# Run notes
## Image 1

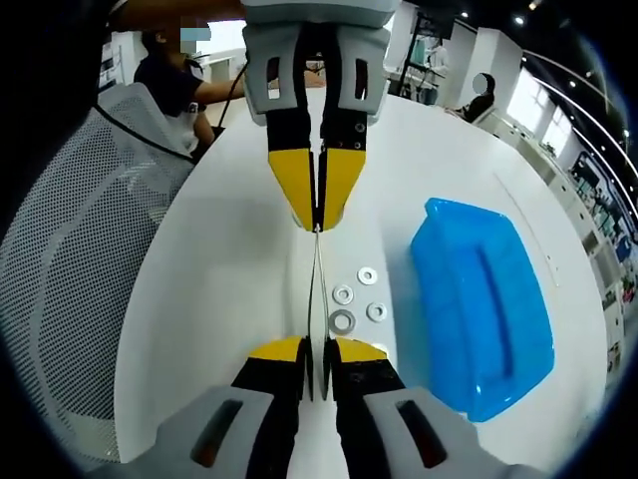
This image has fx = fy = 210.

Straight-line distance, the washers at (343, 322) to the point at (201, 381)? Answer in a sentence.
The straight-line distance between the washers at (343, 322) and the point at (201, 381) is 4.3 in.
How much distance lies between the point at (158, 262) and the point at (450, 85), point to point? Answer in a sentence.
Measured in 3D, the distance from the point at (158, 262) to the point at (450, 85) is 183.7 in.
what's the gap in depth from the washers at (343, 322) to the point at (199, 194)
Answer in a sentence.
Behind the washers at (343, 322), at a greater camera distance, sits the point at (199, 194), by 2.4 in.
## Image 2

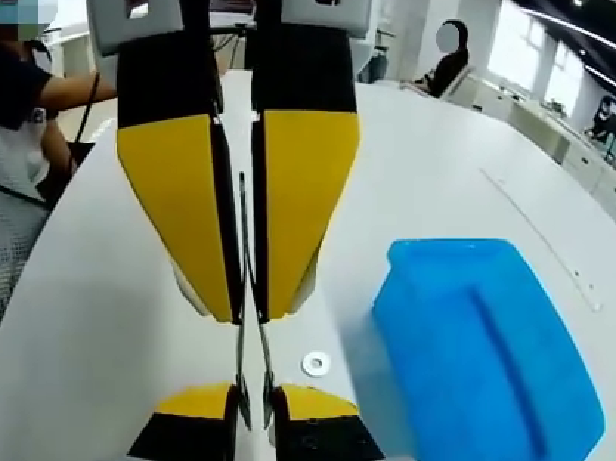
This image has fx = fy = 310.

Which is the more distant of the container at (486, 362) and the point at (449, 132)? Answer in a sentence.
Depth comparison of the container at (486, 362) and the point at (449, 132): the farther is the point at (449, 132).
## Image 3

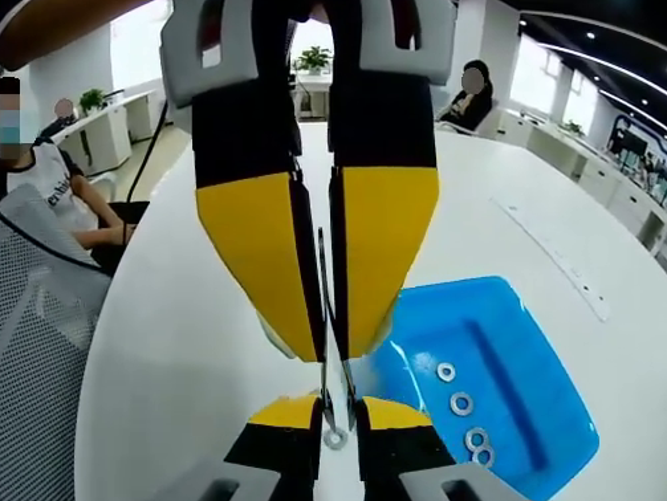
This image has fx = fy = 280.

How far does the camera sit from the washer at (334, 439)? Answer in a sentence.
The z-distance from the camera to the washer at (334, 439) is 5.9 in.
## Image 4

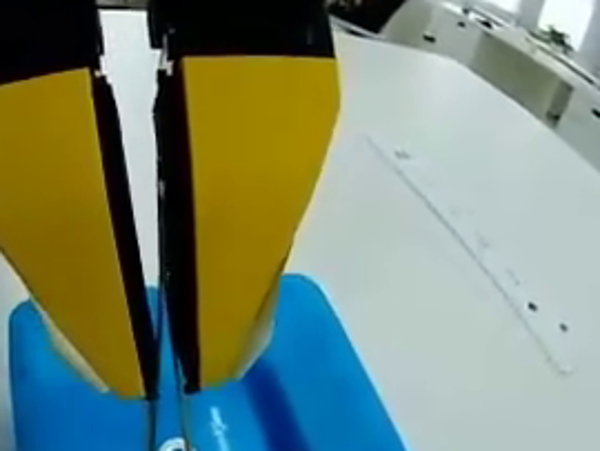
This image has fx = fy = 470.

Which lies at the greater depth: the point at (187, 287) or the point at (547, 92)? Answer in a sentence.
Of the point at (187, 287) and the point at (547, 92), the one sitting further away is the point at (547, 92).
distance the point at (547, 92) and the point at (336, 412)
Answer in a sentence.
The point at (547, 92) and the point at (336, 412) are 125.3 in apart.
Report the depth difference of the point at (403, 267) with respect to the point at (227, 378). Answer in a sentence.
The distance from the camera to the point at (403, 267) exceeds that to the point at (227, 378) by 10.0 in.
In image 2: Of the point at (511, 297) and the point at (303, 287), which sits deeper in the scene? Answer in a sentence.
Between the point at (511, 297) and the point at (303, 287), the object deeper in the scene is the point at (511, 297).
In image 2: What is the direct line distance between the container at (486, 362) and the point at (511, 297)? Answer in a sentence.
Taking depth into account, the container at (486, 362) and the point at (511, 297) are 2.1 in apart.
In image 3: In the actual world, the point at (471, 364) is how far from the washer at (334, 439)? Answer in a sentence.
Between the point at (471, 364) and the washer at (334, 439), the distance is 4.9 in.
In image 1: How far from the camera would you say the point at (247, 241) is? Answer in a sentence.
The image puts the point at (247, 241) at a depth of 6.8 in.
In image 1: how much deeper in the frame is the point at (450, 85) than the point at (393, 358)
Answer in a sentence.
The distance from the camera to the point at (450, 85) minus the distance to the point at (393, 358) comes out to 96.1 in.
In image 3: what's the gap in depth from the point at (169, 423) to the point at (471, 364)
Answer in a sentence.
The front-to-back separation from the point at (169, 423) back to the point at (471, 364) is 2.0 in.
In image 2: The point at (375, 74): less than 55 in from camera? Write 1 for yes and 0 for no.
0
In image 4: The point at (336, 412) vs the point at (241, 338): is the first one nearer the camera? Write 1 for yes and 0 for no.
0
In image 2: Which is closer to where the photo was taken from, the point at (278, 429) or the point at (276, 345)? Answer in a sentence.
Looking at the point at (278, 429) and the point at (276, 345), what sits nearer the lens is the point at (278, 429).
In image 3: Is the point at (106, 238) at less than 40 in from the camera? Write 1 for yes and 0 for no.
1
